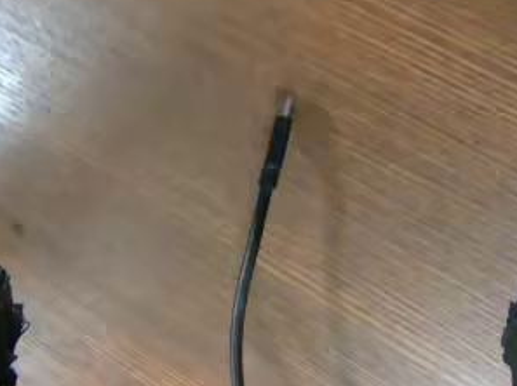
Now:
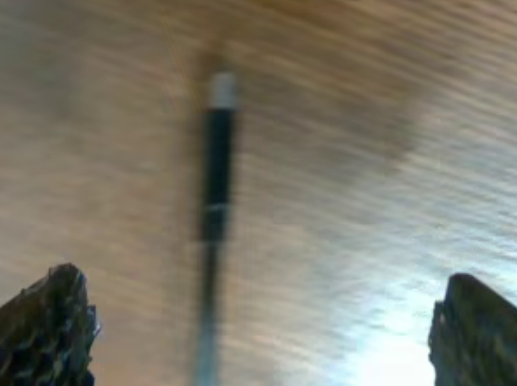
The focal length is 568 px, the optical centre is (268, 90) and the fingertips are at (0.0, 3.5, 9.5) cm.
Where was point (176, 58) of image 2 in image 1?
[265, 91]
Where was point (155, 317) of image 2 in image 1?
[229, 244]
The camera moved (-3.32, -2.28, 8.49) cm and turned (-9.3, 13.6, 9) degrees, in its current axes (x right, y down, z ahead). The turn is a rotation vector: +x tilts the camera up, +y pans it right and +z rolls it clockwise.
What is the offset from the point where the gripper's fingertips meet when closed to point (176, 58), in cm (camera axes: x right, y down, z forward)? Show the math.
Match in image 1: (265, 91)
Lens distortion: small
With the camera's turn undone = (265, 91) rotated by (9.3, -13.6, -9) degrees = (119, 8)
Disparity in x = 119 - 176 = -57 px
Pixels from centre = 119 - 268 = -149 px
Depth = (focal length * move right - pixels from centre * move ahead) / disparity = (568 * (-3.32) - (-149) * 8.49) / (-57) = (-1885.76 - (-1265.01)) / (-57) = -620.75 / (-57) = 10.9 cm
Right of the camera = (x - centre x) * depth / focal length = (176 - 268) * 10.9 / 568 = -1.8 cm
Down from the camera = (y - centre y) * depth / focal length = (58 - 90) * 10.9 / 568 = -0.6 cm
From the fingertips = (right, down, depth) - fingertips = (-1.8, -0.6, 10.9) - (0.0, 3.5, 9.5) = (-1.8, -4.1, 1.4) cm
Between the fingers? no
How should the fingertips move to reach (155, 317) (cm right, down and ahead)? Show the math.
Match in image 1: (229, 244)
Lens distortion: small
With the camera's turn undone = (229, 244) rotated by (9.3, -13.6, -9) degrees = (111, 167)
Disparity in y = 167 - 317 = -150 px
Pixels from centre = 167 - 90 = 77 px
Depth = (focal length * move down - pixels from centre * move ahead) / disparity = (568 * (-2.28) - 77 * 8.49) / (-150) = (-1295.04 - 653.73) / (-150) = -1948.77 / (-150) = 13.0 cm
Right of the camera = (x - centre x) * depth / focal length = (155 - 268) * 13.0 / 568 = -2.6 cm
Down from the camera = (y - centre y) * depth / focal length = (317 - 90) * 13.0 / 568 = 5.2 cm
From the fingertips = (right, down, depth) - fingertips = (-2.6, 5.2, 13.0) - (0.0, 3.5, 9.5) = (-2.6, 1.7, 3.5) cm
Between the fingers? no
